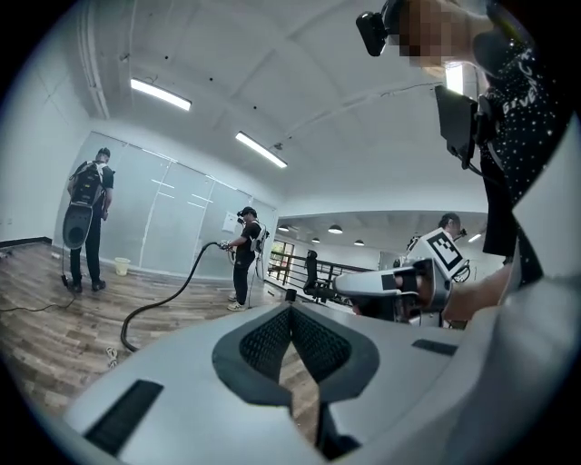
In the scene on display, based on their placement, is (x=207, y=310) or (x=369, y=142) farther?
(x=369, y=142)

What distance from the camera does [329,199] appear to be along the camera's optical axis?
136.49 inches

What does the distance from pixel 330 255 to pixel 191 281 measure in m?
4.88

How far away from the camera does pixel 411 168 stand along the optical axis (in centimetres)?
218.7

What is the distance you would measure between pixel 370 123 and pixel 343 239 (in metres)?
4.29

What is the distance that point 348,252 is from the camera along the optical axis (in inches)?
210.25

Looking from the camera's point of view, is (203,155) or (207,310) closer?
(207,310)

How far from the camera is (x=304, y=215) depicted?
3932 millimetres

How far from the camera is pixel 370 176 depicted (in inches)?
110.62

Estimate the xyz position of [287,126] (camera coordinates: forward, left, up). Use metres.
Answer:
(2.819, 0.067, 2.571)

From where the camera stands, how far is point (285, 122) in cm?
270.5

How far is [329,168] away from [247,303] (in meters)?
3.98

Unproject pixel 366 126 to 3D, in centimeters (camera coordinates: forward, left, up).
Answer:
(233.8, -167.5, 234.8)

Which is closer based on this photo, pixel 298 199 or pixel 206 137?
pixel 206 137

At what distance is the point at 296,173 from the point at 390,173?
283.3 centimetres

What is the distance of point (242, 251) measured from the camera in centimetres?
204.8

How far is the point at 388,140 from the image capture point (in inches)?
95.57
